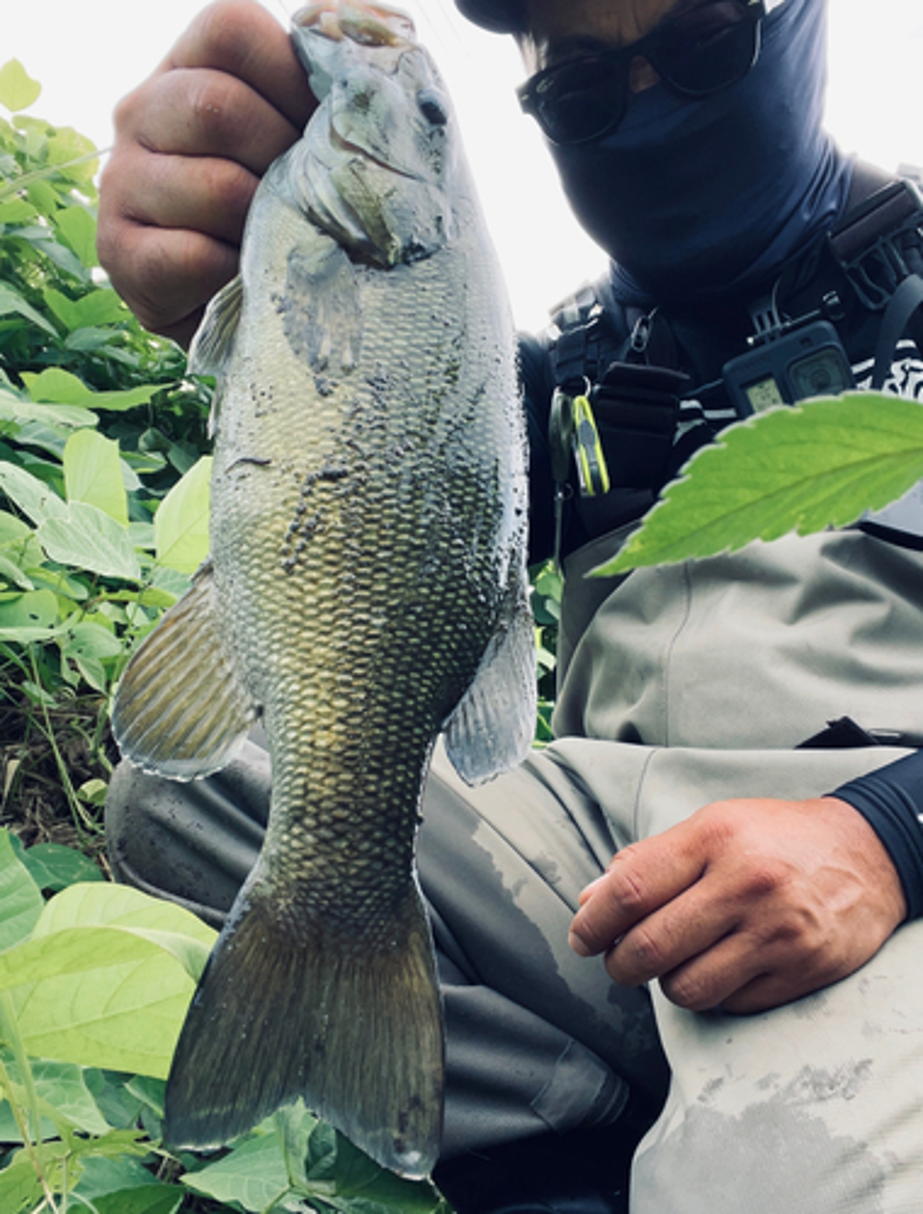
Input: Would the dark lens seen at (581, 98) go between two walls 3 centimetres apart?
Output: No.
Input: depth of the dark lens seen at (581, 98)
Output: About 63.0 centimetres.
